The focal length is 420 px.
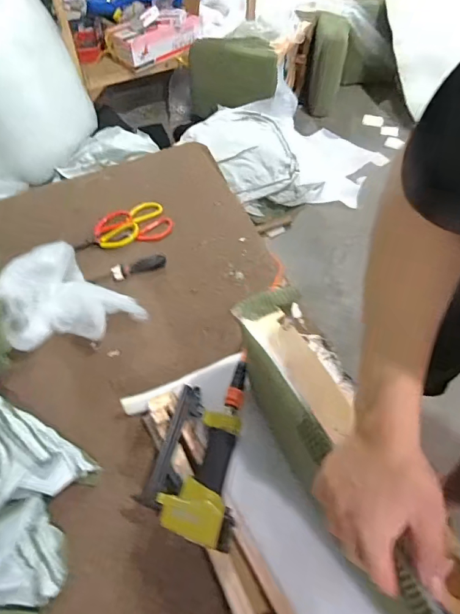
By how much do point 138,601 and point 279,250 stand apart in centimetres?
108.1

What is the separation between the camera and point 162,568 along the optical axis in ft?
2.167

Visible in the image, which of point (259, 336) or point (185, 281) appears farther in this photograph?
point (185, 281)

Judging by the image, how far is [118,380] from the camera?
80.6 centimetres

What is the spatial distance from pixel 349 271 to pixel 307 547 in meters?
0.924

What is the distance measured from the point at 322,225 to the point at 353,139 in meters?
0.498

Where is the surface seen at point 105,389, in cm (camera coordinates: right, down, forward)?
(-23.8, 15.2, 79.2)

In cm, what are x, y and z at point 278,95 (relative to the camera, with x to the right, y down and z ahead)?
(18.9, -84.7, 160.2)

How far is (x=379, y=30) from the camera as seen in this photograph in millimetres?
1656

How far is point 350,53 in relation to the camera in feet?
5.566

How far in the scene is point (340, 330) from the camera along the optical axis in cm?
134.3

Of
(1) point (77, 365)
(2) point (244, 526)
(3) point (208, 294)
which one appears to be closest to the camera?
(2) point (244, 526)

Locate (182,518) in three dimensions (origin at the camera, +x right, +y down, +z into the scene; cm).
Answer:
(-6.8, 27.9, 59.7)

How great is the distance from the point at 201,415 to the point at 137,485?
0.518 ft

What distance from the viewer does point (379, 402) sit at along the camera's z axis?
0.394 m

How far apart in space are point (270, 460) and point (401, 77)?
1.700m

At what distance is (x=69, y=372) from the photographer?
0.794 metres

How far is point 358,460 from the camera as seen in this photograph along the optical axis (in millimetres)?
405

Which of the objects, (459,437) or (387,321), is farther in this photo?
(459,437)

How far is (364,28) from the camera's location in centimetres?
162.0

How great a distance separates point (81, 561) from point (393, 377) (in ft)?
1.803

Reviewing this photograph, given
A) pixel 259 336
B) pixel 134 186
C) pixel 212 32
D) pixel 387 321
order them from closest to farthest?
pixel 387 321, pixel 259 336, pixel 134 186, pixel 212 32

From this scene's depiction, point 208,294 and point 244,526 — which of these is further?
point 208,294
